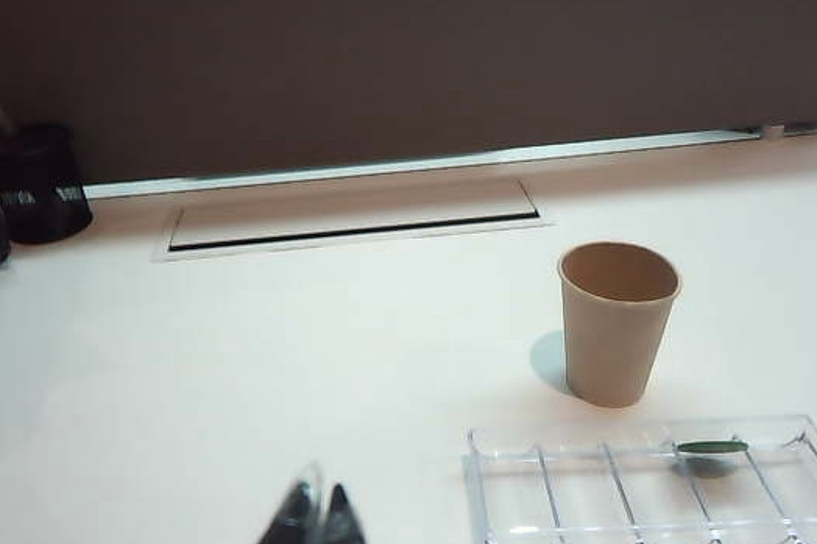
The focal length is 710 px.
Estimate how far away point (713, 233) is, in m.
0.665
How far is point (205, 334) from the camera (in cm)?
57.1
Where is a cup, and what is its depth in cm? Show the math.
Location: (619, 286)
Edge pixels: (618, 243), (618, 406)
Apparent size = 406 - 243 = 163 px
True size ~ 10.9 cm
Distance = focal length * true size / apparent size = 710 * 10.9 / 163 = 47.5 cm
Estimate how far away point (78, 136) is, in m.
0.751
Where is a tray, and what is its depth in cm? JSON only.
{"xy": [562, 493], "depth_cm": 41.6}
